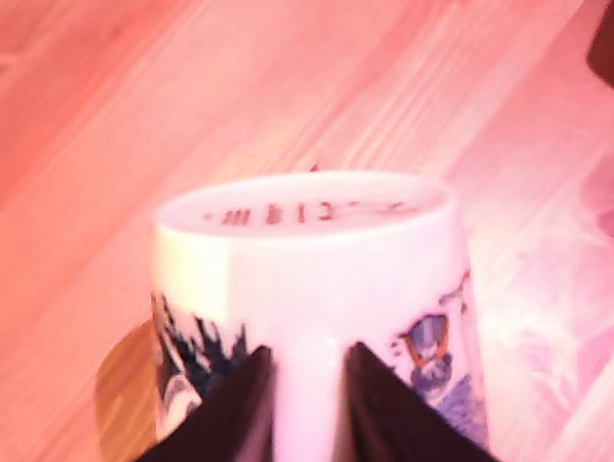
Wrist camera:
camera range to the point at 90,353 = 282mm
camera-to-point at 73,374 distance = 280mm
the point at 362,85 distance from lens = 314mm
depth to the point at 236,84 = 315mm
measured depth of the point at 96,139 = 308mm
measured depth of the point at 21,74 = 317mm
the point at 460,174 distance to camera = 301mm
